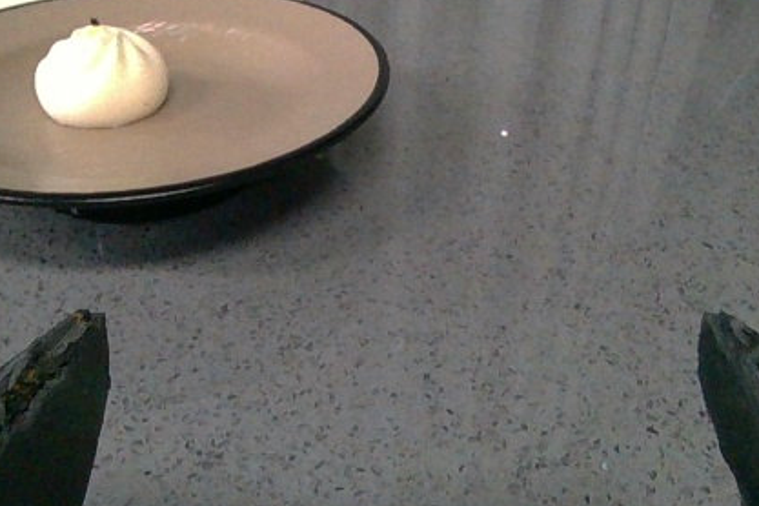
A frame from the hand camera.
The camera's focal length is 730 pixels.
Question: Report the distance the wide shallow taupe-brown plate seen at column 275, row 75 lies ahead of the fingertips along the gripper's heading.
Options: 0.149m | 0.833m | 0.265m | 0.470m
Answer: 0.265m

Question: Right or left: which way to slide the gripper toward the wide shallow taupe-brown plate?
Options: left | right
Answer: left

